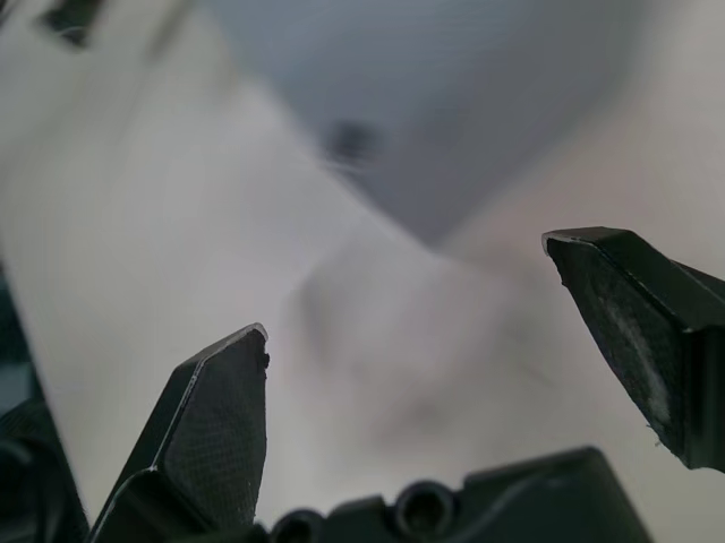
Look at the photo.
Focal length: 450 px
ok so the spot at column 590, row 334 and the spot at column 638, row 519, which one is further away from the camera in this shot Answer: spot at column 590, row 334
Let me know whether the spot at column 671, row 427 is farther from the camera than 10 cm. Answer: no
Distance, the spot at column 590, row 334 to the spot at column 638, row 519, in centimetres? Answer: 5.3
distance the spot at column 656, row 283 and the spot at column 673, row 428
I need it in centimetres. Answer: 2.2
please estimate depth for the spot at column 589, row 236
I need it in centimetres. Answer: 8.2
